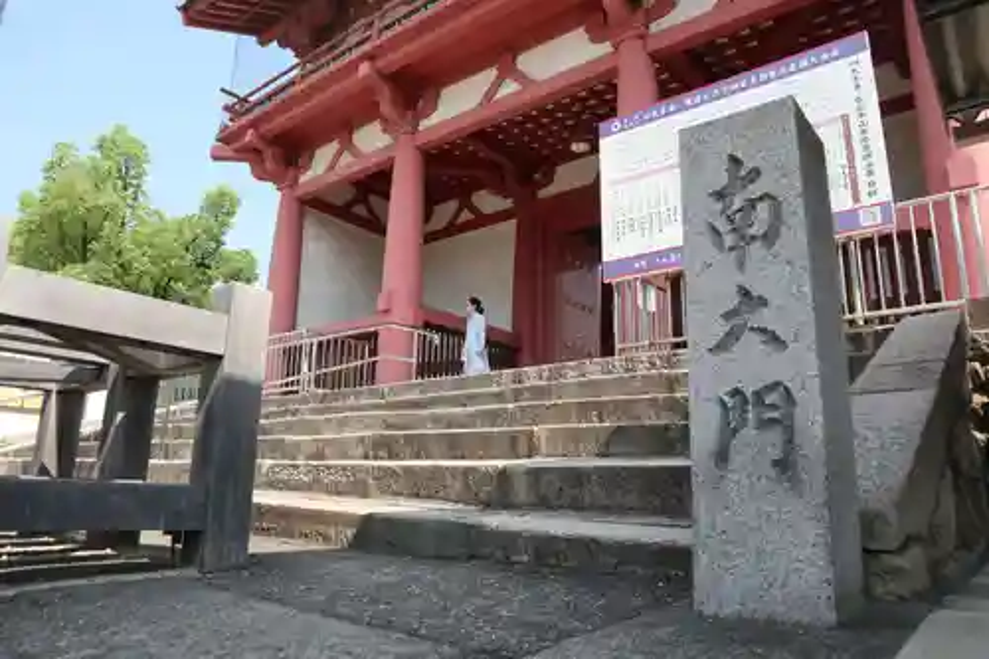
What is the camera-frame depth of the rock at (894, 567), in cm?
190.7
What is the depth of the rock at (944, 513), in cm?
223.6
